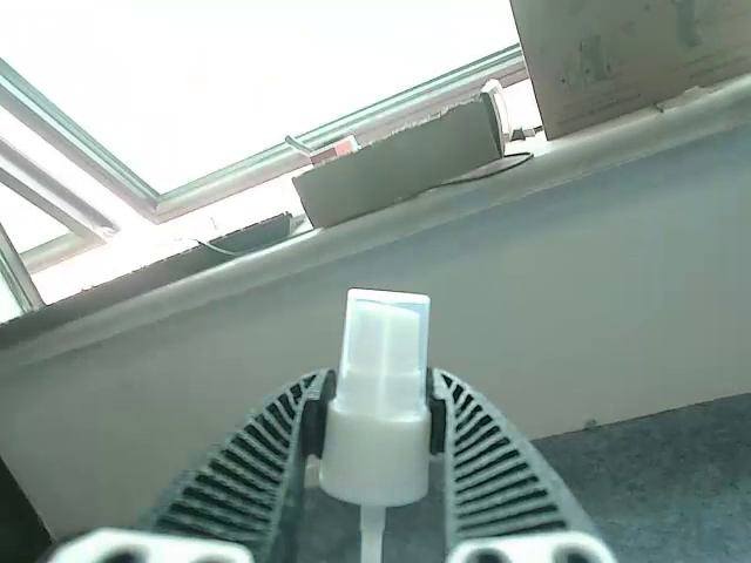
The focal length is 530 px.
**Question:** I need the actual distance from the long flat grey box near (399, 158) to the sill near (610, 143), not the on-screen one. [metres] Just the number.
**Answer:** 0.158

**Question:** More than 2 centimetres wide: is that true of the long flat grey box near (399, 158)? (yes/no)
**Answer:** Yes

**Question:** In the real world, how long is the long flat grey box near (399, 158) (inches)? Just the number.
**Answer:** 6.8

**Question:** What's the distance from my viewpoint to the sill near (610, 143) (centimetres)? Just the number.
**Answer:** 39.3

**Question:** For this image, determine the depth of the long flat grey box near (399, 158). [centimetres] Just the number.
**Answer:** 41.7

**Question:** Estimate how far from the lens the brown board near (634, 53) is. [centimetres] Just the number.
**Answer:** 40.4

